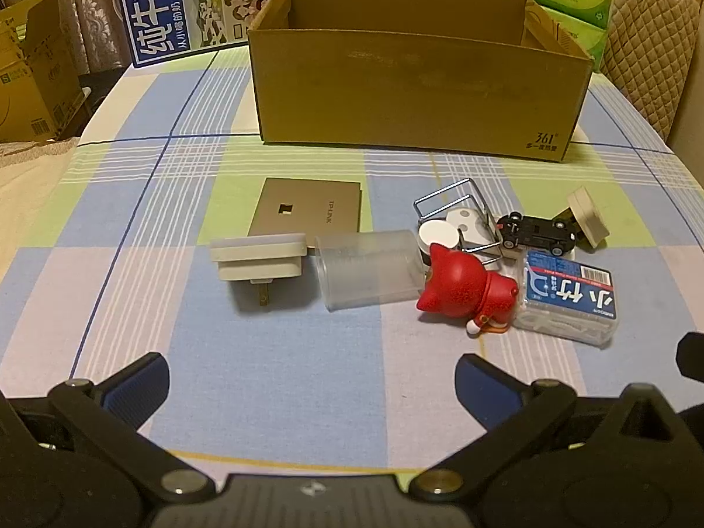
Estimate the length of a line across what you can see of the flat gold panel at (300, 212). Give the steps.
Physical size ≈ 8.9 cm
Opposite edges: (255, 210), (360, 216)
Apparent size = √((360 - 255)² + (216 - 210)²) = 105 px
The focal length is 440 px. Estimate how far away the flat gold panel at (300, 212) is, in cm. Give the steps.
Depth = focal length × physical size / apparent size = 440 × 8.9 / 105 = 37.3 cm
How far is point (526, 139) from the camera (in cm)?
40.7
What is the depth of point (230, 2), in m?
0.570
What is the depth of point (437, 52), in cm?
34.9
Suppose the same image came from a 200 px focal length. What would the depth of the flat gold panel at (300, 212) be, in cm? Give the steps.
Depth = focal length × physical size / apparent size = 200 × 8.9 / 105 = 17.0 cm
